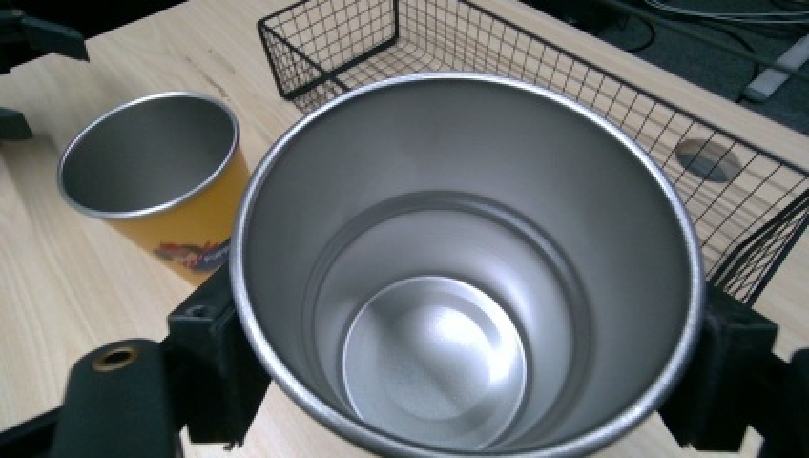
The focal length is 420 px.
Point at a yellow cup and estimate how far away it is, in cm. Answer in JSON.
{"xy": [153, 166], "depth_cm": 24.7}
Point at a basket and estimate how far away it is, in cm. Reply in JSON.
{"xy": [340, 42], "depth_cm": 44.5}
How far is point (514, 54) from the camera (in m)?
0.423
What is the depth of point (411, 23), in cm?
46.2
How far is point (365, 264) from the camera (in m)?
0.117
